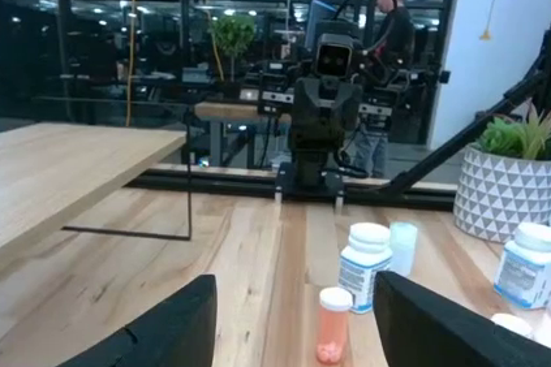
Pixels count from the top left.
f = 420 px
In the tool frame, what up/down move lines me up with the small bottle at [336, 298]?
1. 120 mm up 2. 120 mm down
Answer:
2
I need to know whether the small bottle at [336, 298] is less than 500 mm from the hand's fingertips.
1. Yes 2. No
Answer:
1
